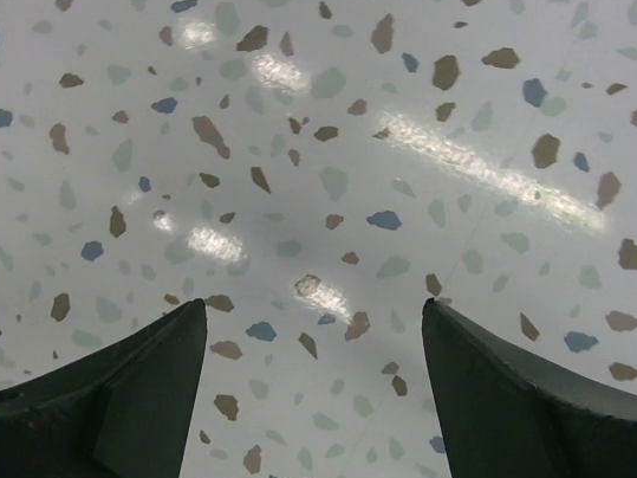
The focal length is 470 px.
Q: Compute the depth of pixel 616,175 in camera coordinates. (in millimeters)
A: 258
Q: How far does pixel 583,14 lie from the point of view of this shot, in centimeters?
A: 25.1
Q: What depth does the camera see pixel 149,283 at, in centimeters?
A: 29.5
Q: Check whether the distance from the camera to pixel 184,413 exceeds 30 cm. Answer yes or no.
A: no
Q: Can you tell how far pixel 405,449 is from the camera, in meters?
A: 0.289
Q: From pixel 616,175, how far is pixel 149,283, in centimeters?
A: 28.3
